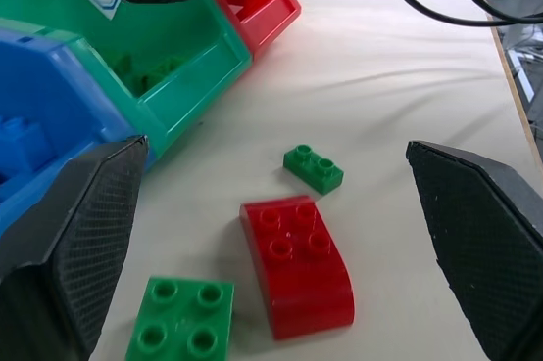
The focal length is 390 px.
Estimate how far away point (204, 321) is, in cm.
12.6
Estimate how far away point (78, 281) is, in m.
0.063
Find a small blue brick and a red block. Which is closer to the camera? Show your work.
Small blue brick: pixel (15, 148), depth ≈ 17.1 cm
Red block: pixel (303, 275), depth ≈ 14.1 cm
Comparison: 14.1 < 17.1
Closer: red block
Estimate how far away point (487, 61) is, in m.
0.334
